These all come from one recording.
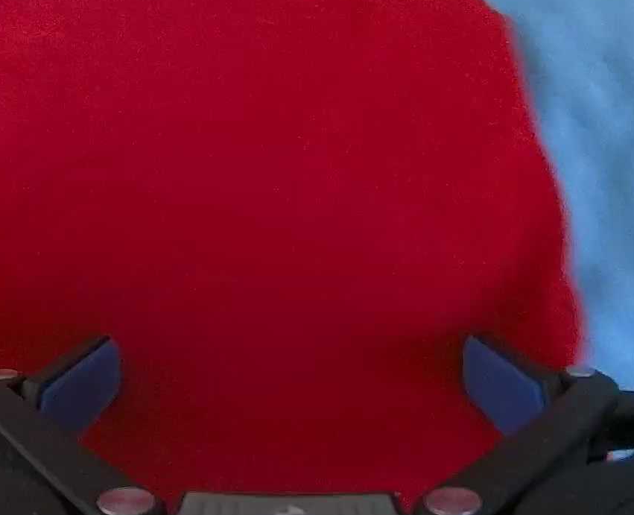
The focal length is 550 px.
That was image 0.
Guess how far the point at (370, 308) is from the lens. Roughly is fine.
6 inches.

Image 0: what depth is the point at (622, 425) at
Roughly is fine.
3 inches.

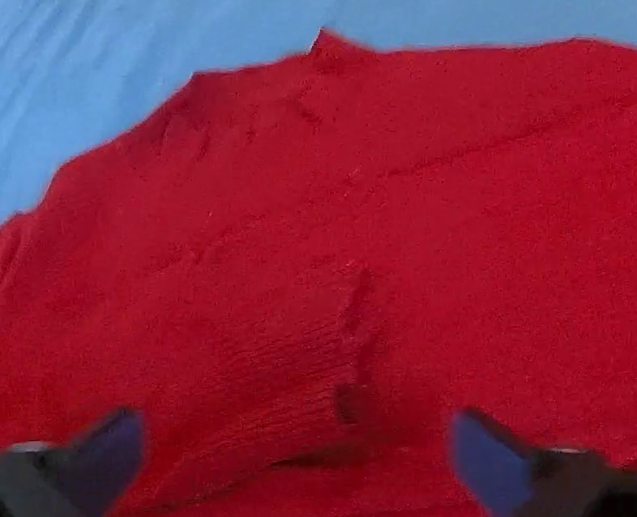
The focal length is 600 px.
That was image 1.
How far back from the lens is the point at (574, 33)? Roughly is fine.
12 inches.

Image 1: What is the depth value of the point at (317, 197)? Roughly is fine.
11 inches.

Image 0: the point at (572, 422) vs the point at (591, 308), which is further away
The point at (591, 308).

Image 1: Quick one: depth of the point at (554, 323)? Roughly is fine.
8 inches.

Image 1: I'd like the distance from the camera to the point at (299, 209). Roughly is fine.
11 inches.

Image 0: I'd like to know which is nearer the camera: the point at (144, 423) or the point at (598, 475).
The point at (598, 475).

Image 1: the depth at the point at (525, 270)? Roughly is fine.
8 inches.

